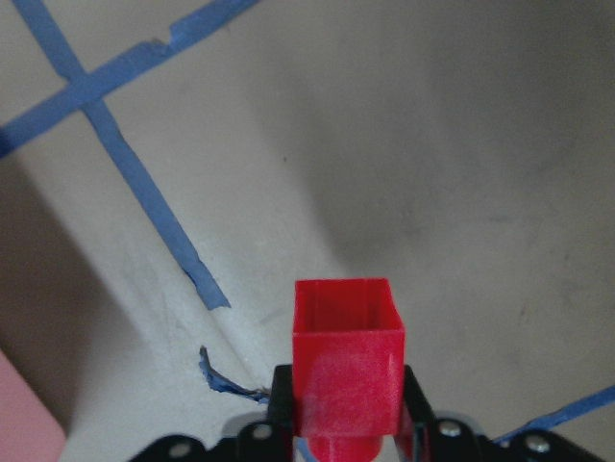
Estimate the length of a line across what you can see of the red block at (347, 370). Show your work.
Real span ~ 3.1 cm
Endpoints: (293, 370), (403, 370)
Span in the image = 403 - 293 = 110 px
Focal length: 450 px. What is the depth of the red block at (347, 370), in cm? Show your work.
Depth = focal length * real span / span in the image = 450 * 3.1 / 110 = 12.7 cm
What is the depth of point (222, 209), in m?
0.19
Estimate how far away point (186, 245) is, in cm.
19.5
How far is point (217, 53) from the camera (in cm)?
17.1
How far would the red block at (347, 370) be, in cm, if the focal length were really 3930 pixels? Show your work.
Depth = focal length * real span / span in the image = 3930 * 3.1 / 110 = 110.8 cm
